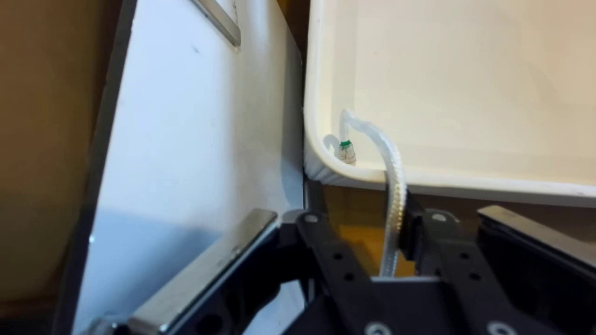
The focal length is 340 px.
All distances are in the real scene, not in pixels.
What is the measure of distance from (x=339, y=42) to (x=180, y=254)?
0.870ft

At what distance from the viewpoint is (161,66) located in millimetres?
122

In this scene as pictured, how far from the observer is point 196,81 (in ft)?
0.47

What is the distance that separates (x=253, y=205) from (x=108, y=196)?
0.10 metres

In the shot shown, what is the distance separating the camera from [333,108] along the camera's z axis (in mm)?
312

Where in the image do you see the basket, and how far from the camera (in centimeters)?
(466, 93), 32.6 centimeters

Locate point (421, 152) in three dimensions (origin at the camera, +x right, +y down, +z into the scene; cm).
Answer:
(11.3, -1.4, 31.3)

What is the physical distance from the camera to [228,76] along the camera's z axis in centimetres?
17.2

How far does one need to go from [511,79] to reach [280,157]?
25.4 centimetres

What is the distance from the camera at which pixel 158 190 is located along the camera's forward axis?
0.11m

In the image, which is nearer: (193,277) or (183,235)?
(193,277)

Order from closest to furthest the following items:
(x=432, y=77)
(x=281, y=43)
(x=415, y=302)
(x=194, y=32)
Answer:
(x=415, y=302) < (x=194, y=32) < (x=281, y=43) < (x=432, y=77)

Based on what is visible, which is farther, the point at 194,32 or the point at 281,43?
the point at 281,43

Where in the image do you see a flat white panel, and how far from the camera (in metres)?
[186, 116], 0.134 metres

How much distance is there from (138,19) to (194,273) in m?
0.08

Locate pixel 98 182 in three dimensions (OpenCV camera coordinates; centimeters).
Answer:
(-5.4, 0.4, 9.2)

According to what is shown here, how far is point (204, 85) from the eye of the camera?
0.15 m

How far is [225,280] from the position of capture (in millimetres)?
94

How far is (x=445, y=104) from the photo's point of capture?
12.70 inches

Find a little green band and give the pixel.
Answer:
(345,143)
